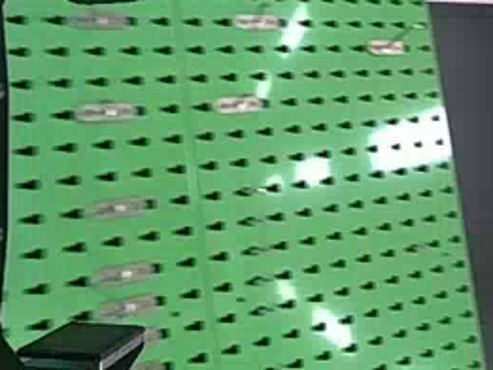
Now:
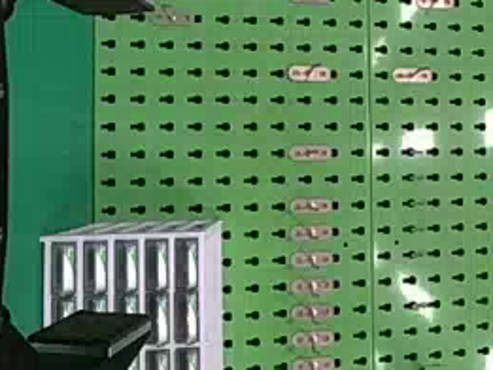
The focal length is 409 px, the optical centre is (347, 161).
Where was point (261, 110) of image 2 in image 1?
[43, 163]
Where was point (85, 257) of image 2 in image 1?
out of view
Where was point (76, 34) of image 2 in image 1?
out of view
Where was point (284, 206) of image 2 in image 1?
[85, 281]
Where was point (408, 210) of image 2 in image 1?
[251, 259]
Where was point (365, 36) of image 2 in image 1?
[177, 64]
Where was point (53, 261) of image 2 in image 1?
out of view
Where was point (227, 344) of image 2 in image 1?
out of view
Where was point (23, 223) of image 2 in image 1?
out of view
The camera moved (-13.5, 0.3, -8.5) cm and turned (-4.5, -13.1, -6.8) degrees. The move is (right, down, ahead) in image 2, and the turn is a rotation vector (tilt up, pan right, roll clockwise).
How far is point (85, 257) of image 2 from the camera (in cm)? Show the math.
Match in image 1: out of view, so can't triangulate
Depth by eye ≈ 57.3 cm
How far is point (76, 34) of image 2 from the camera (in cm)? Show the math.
Match in image 1: out of view, so can't triangulate
Depth by eye ≈ 65.7 cm
